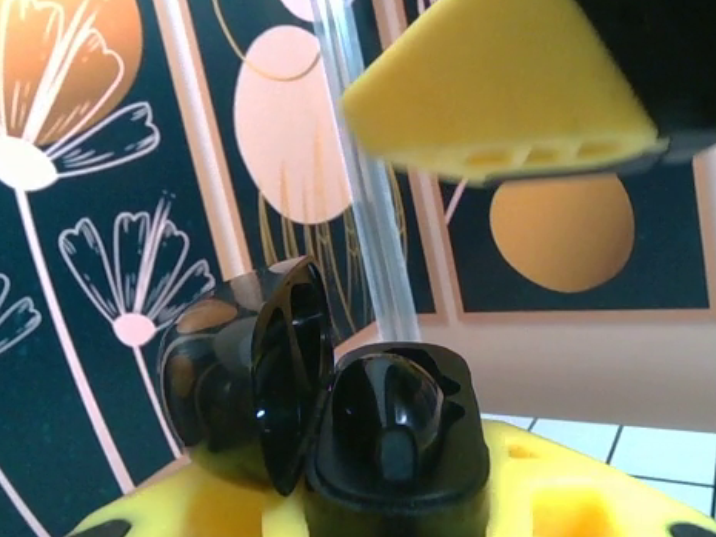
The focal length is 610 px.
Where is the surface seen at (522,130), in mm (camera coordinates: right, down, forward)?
(33, -28, 119)

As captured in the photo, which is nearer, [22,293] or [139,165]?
[22,293]

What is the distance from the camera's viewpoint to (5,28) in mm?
484

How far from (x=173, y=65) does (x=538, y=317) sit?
1.728ft

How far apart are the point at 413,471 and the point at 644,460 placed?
0.642 metres

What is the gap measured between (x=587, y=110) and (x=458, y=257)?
70.9cm

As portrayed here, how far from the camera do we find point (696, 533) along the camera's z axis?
6.1 centimetres

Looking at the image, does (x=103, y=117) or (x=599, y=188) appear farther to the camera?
(x=599, y=188)

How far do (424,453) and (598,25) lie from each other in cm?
10.1

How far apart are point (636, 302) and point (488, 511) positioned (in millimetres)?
716

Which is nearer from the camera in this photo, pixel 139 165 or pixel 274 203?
pixel 139 165

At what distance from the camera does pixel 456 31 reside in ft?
0.407

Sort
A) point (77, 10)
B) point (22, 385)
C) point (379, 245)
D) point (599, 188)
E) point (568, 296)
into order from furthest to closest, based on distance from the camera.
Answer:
point (379, 245), point (568, 296), point (599, 188), point (77, 10), point (22, 385)

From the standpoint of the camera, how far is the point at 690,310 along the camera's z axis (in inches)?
26.53

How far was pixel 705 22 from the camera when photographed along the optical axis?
122mm

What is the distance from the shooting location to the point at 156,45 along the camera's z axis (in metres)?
0.597

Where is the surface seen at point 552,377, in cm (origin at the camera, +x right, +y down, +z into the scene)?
(25.4, 14.3, 79.3)

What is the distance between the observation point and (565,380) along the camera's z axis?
30.81 inches

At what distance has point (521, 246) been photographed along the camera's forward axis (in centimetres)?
76.8

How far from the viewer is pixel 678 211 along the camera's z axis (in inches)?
25.66

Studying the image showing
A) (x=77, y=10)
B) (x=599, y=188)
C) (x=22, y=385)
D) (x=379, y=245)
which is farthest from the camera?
(x=379, y=245)

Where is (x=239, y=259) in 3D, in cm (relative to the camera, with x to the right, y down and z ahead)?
(-12.9, -1.1, 67.7)

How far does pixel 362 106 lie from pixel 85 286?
47.6 cm
